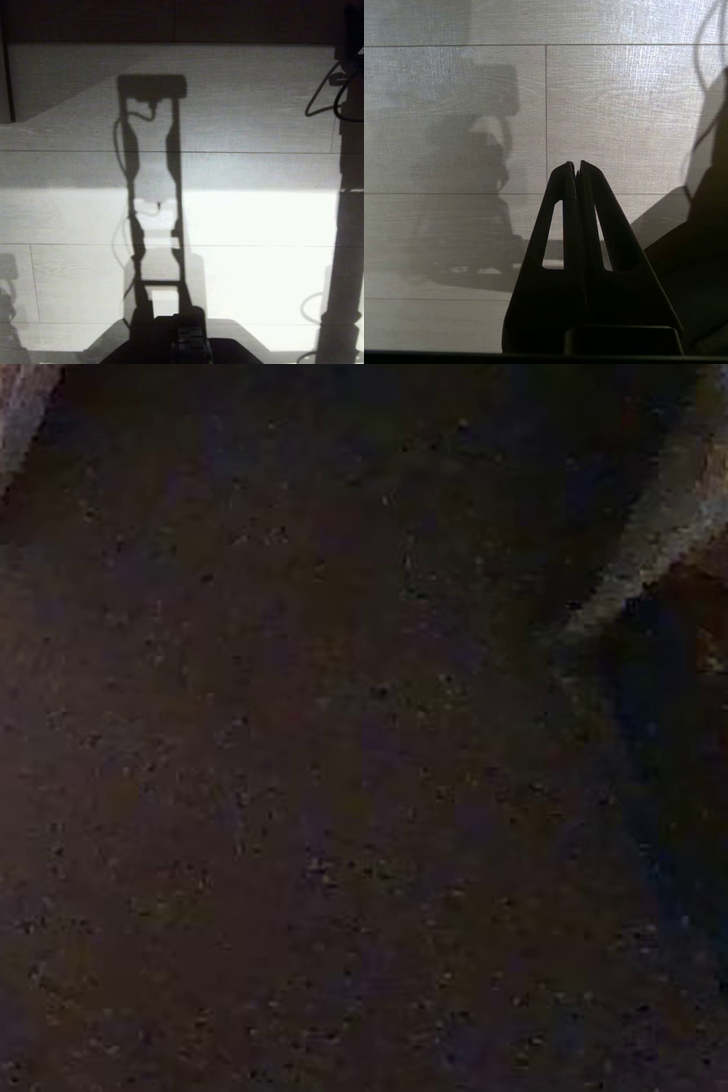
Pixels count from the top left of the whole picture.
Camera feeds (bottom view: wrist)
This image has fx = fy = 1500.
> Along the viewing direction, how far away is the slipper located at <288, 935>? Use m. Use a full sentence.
Measured from the camera, the slipper located at <288, 935> is 0.112 m away.
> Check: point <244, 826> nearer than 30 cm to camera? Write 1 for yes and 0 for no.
1
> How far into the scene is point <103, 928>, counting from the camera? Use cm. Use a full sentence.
Point <103, 928> appears at a camera distance of 11.1 cm.
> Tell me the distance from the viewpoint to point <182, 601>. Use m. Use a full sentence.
The depth of point <182, 601> is 0.120 m.
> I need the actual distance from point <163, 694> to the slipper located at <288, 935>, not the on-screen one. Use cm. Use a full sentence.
The 3D distance between point <163, 694> and the slipper located at <288, 935> comes to 2.2 cm.
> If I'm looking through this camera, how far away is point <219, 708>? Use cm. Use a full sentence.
Measured from the camera, point <219, 708> is 11.8 cm away.
